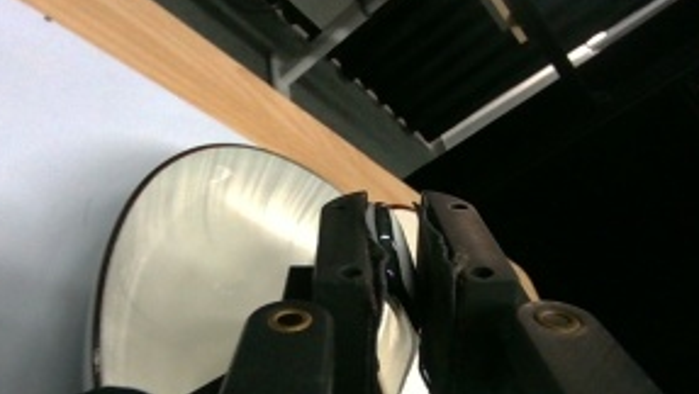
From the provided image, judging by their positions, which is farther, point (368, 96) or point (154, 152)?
point (368, 96)

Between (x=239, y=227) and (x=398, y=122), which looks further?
(x=398, y=122)

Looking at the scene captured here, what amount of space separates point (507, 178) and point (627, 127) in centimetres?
31.5

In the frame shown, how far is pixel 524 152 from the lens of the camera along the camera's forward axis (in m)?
1.448

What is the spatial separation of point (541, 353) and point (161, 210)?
0.125m

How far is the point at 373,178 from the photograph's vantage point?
42.5cm

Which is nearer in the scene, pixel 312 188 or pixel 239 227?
pixel 239 227

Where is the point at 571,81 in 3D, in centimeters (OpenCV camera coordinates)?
(55.5, -28.9, 134.2)

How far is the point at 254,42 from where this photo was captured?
1877mm

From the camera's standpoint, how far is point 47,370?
0.410 feet

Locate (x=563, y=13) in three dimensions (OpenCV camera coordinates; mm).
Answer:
(885, -758, 2223)

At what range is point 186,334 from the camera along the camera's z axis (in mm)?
158

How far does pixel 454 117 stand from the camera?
2711 mm

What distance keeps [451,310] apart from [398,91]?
253.2 cm

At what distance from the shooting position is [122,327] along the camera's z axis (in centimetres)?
13.9

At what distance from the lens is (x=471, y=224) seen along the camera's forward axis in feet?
0.317

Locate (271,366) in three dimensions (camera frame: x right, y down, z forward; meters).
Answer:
(-0.009, 0.020, 0.061)

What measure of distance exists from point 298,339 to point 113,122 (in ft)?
0.508

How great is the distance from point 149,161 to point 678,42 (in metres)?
1.469

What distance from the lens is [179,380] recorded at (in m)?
0.143

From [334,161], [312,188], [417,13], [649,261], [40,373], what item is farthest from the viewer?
[417,13]

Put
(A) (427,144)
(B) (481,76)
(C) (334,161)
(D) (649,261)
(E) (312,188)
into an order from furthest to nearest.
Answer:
(A) (427,144)
(B) (481,76)
(D) (649,261)
(C) (334,161)
(E) (312,188)
